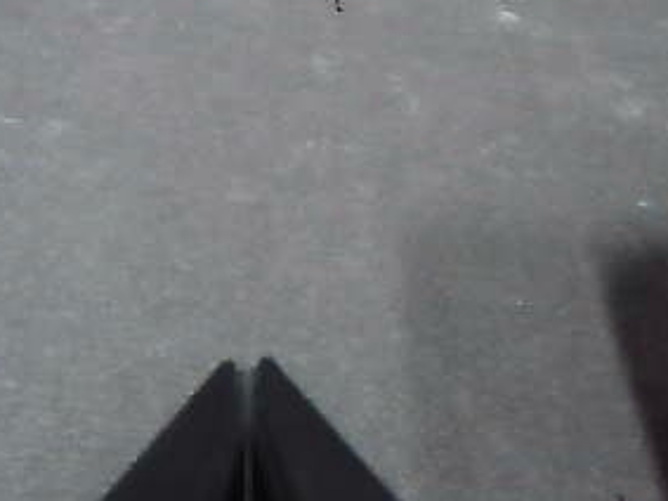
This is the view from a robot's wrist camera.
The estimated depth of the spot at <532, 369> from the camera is 12.5 in.
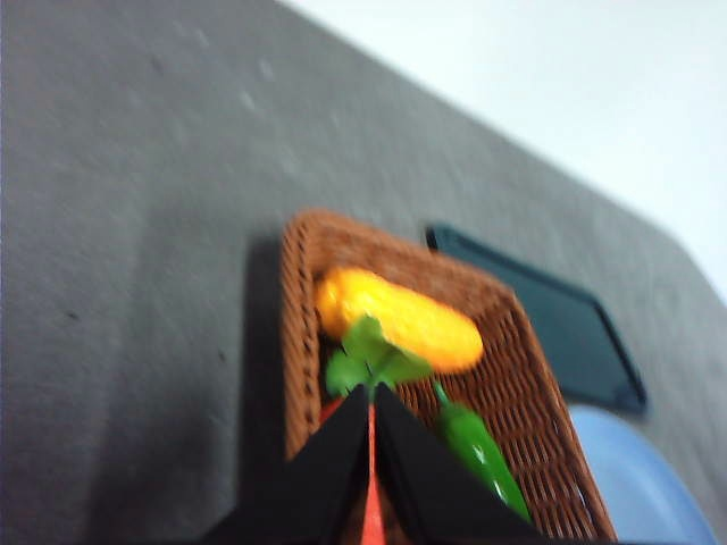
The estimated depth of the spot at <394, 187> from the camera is 20.6 in.
